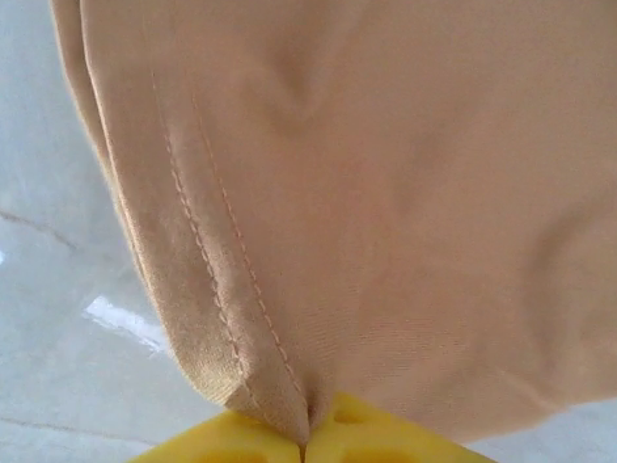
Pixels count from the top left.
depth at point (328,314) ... 130 millimeters
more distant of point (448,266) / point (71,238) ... point (448,266)
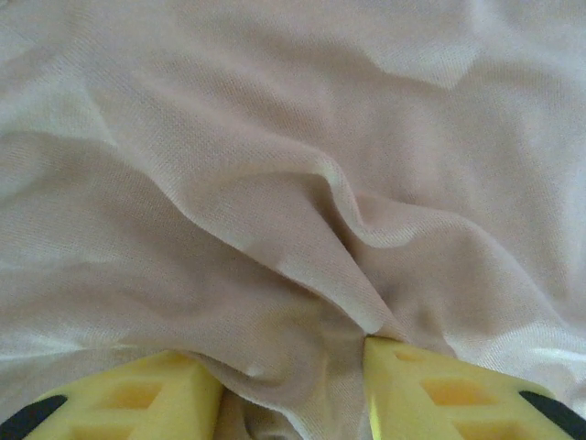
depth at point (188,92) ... 74 millimeters
